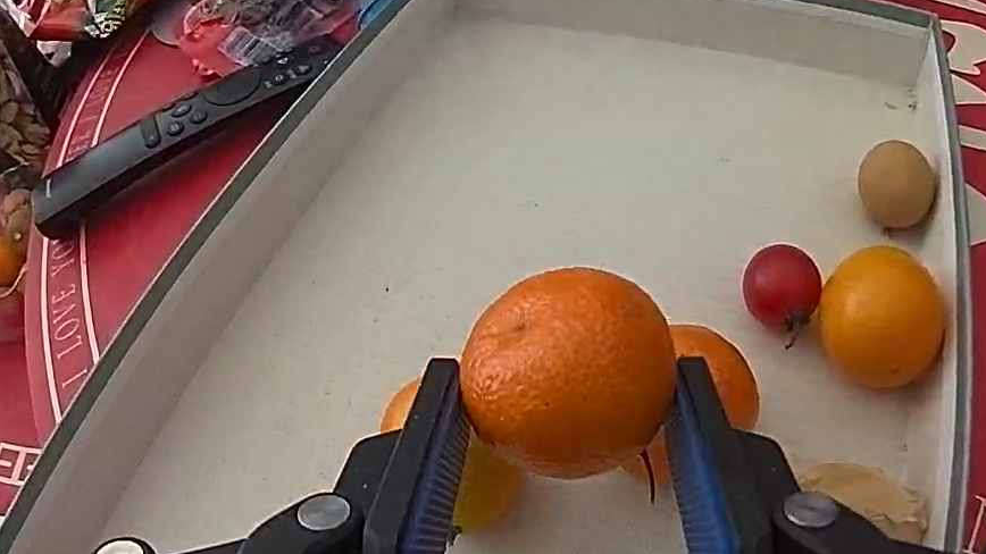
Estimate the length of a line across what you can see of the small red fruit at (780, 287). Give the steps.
True size ≈ 2.3 cm
Edge pixels: (759, 323), (803, 250)
Apparent size = √((803 - 759)² + (323 - 250)²) = 85 px
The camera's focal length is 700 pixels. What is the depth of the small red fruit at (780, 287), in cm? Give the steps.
Distance = focal length × true size / apparent size = 700 × 2.3 / 85 = 18.9 cm
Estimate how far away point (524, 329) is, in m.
0.10
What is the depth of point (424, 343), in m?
0.19
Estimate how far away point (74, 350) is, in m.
0.21
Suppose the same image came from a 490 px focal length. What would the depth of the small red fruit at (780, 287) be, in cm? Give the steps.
Distance = focal length × true size / apparent size = 490 × 2.3 / 85 = 13.3 cm
